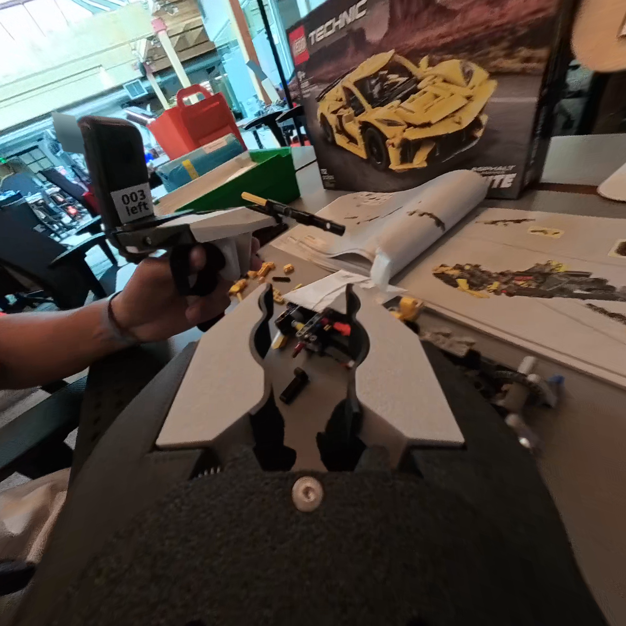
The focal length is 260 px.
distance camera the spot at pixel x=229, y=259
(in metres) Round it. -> Somewhere near 0.22 metres.
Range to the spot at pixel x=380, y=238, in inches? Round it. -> I'd say 12 inches.
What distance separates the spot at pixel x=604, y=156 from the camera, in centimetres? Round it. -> Around 34 centimetres.
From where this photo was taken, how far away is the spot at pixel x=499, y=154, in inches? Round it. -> Looks like 13 inches.
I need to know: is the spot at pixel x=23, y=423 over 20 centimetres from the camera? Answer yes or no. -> yes
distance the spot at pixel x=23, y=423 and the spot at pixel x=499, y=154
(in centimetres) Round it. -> Roughly 72 centimetres.
